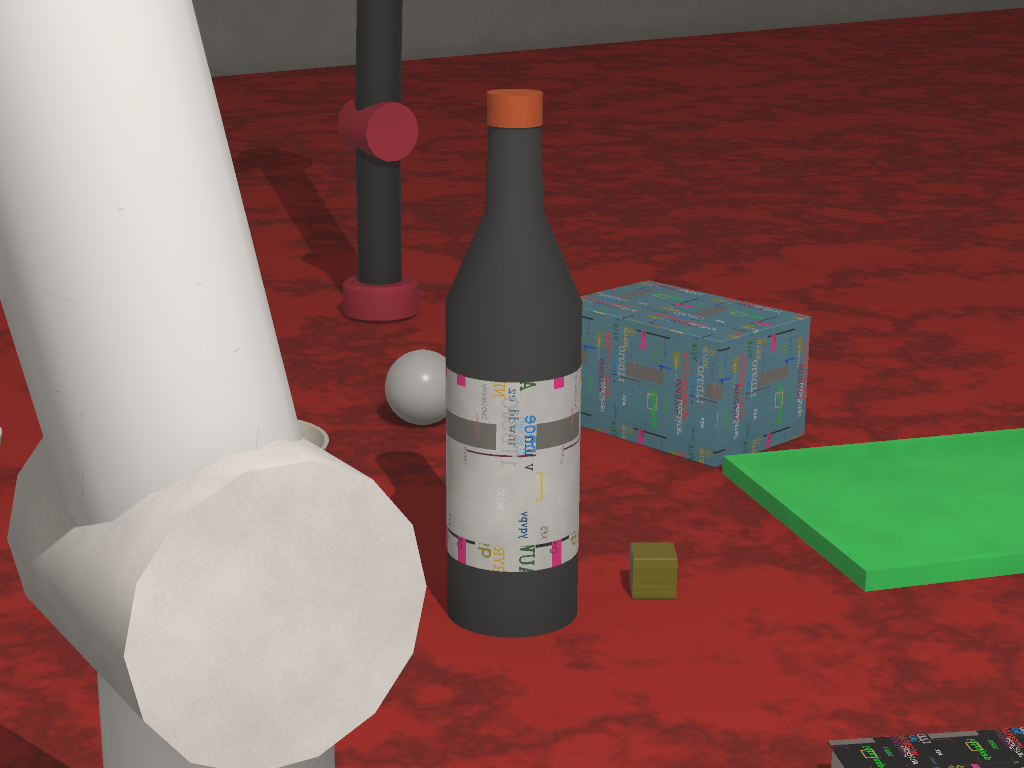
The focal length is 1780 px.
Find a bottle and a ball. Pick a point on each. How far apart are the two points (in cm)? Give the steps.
Bottle: at (513, 399), depth ≈ 96.1 cm
Ball: at (418, 387), depth ≈ 134.2 cm
Difference across the image ≈ 7.2 cm
Depth difference = 134.2 − 96.1 = 38.1 cm
Total distance = √(difference across the image² + depth difference²) = √(7.2² + 38.1²) = 38.8 cm
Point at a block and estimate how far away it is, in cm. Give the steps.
Pixel: (653, 571)
Opposite edges: (653, 543), (653, 598)
Apparent size = 598 − 543 = 55 px
Real size ≈ 3.3 cm
Depth = focal length × real size / apparent size = 1780 × 3.3 / 55 = 106.8 cm
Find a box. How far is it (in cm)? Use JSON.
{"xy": [692, 371], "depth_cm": 127.8}
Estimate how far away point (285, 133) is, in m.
2.810
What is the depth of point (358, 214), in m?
1.664
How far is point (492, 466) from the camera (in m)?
0.974
